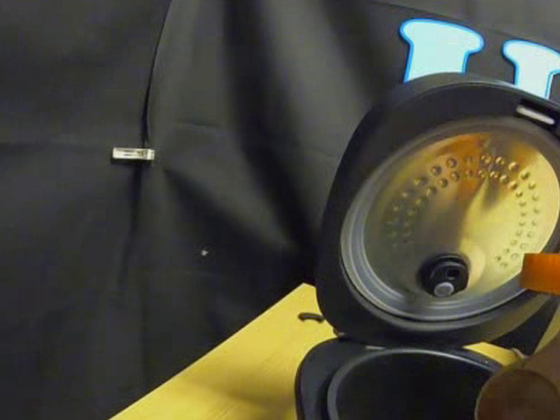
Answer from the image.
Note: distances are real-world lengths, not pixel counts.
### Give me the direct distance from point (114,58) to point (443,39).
65.8 centimeters.

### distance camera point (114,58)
79.2 centimeters.

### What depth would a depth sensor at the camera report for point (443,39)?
80.2 centimeters.

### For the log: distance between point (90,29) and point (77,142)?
25.0 centimeters.

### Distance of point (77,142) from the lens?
75.7 centimeters.

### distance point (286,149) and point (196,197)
23.3 centimeters.

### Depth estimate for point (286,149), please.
90.4 centimeters.

